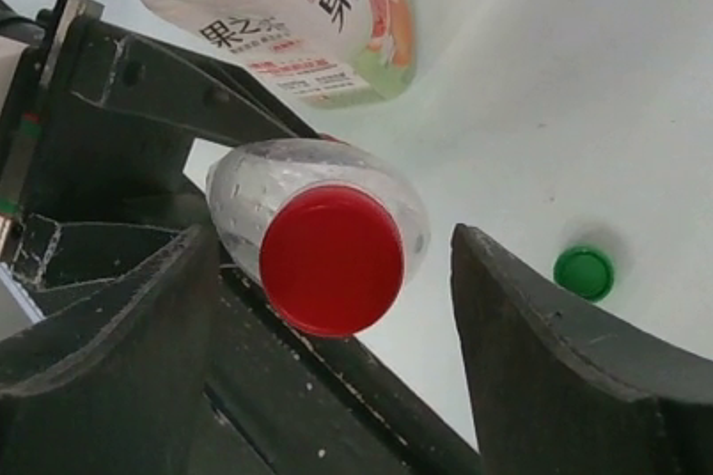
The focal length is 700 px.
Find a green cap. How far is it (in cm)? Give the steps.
Pixel: (584, 270)
Edge pixels: (559, 257), (612, 283)
Span in pixels = sqrt((612 - 559)^2 + (283 - 257)^2) = 59 px
Real span: about 2.9 cm
Distance = focal length * real span / span in pixels = 700 * 2.9 / 59 = 34.4 cm
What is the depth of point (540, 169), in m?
0.387
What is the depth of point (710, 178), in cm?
35.0
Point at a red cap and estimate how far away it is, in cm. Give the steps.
Pixel: (332, 261)
Edge pixels: (280, 314), (384, 210)
Span in pixels = sqrt((384 - 280)^2 + (314 - 210)^2) = 147 px
Real span: about 3.2 cm
Distance = focal length * real span / span in pixels = 700 * 3.2 / 147 = 15.2 cm
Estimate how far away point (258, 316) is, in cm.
44.2
